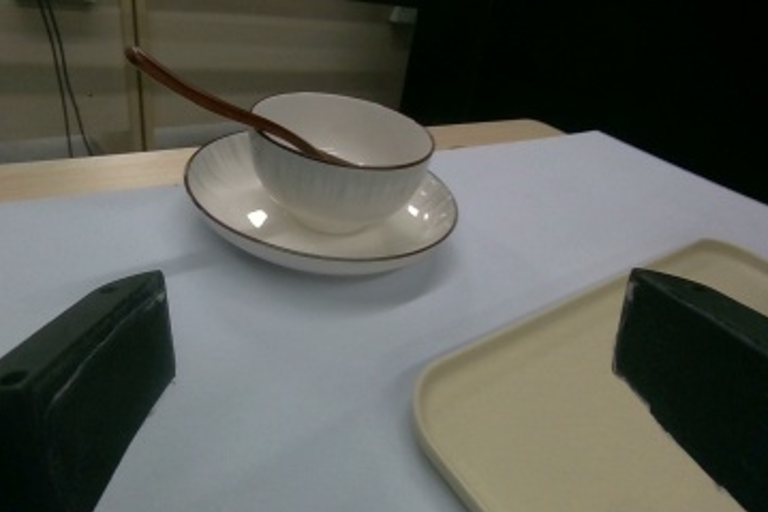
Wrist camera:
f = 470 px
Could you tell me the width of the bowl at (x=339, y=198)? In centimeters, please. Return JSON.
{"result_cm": 10.0}

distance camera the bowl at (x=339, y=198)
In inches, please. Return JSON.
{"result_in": 10.0}

